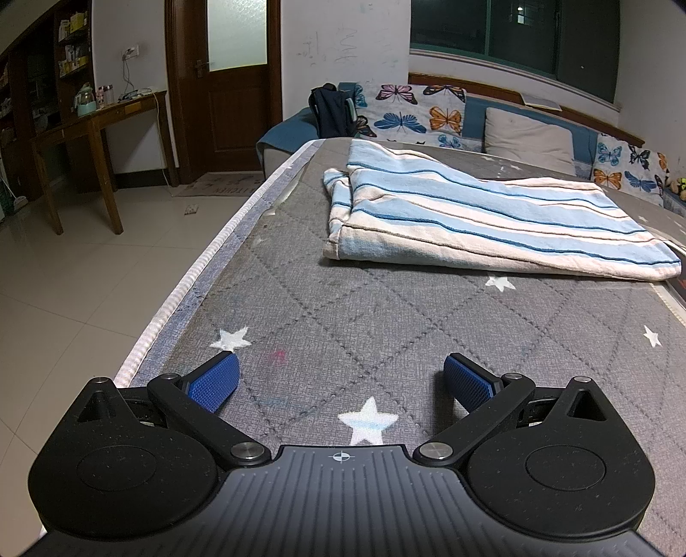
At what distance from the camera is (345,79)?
1.660 m

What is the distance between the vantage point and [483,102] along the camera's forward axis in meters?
1.505

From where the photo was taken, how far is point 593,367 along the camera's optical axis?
0.151 m

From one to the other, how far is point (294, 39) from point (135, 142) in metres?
1.458

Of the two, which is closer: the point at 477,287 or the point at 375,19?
the point at 477,287

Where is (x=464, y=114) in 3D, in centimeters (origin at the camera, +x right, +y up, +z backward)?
(67.6, 94.5, -152.3)

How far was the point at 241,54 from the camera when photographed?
178.2 cm

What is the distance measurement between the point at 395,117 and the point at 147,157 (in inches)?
74.33

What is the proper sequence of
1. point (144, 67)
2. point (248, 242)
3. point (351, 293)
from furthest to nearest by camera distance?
point (144, 67)
point (248, 242)
point (351, 293)

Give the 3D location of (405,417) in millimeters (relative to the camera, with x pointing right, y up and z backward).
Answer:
(29, -61, -138)

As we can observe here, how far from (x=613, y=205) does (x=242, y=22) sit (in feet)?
7.950

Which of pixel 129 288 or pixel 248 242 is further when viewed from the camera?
pixel 129 288

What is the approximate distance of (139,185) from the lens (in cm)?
219.8

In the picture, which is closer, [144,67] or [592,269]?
[592,269]

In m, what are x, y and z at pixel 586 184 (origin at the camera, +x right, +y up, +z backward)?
(0.366, 0.151, -0.363)

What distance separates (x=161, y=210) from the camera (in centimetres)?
183.3

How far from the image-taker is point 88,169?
6.814ft

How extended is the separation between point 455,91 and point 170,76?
6.136 ft

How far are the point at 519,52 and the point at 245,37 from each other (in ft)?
6.961

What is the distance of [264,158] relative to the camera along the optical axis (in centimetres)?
118.6

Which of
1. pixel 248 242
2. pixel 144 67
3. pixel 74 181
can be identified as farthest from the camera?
pixel 74 181

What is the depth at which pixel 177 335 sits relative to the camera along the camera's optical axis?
0.184 m

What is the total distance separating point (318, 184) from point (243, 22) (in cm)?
224.5
